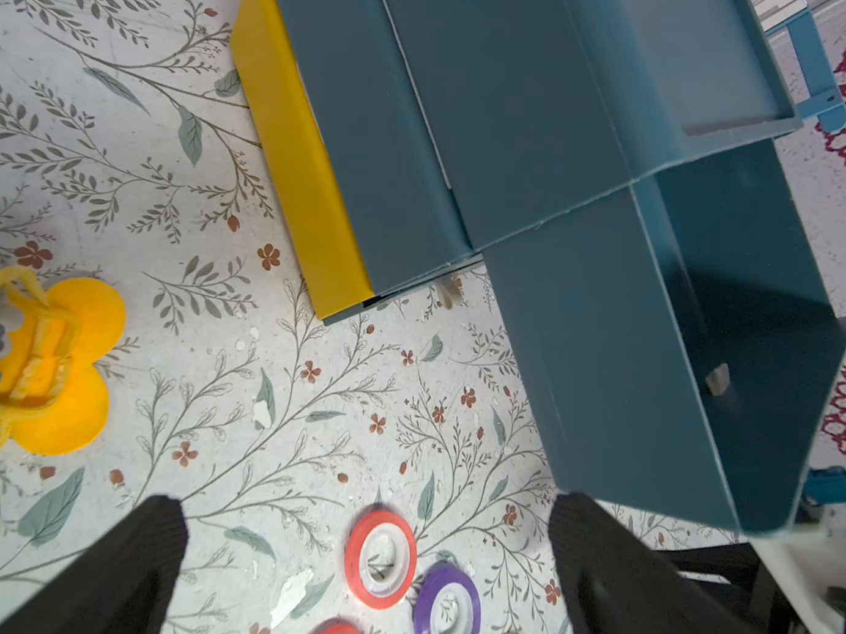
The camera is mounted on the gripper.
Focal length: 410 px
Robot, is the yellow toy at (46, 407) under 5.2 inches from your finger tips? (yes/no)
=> No
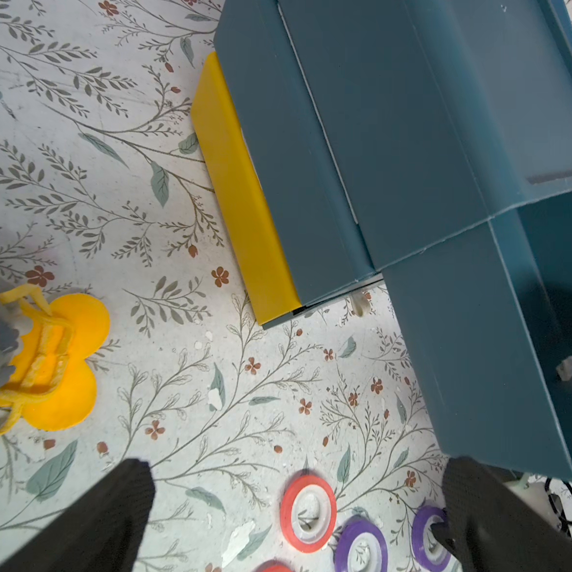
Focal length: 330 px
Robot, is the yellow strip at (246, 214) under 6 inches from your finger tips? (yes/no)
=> No
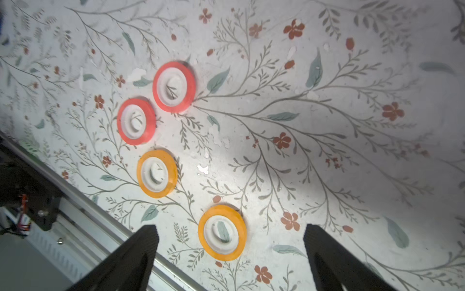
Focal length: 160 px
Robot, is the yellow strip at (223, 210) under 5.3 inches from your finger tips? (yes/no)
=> Yes
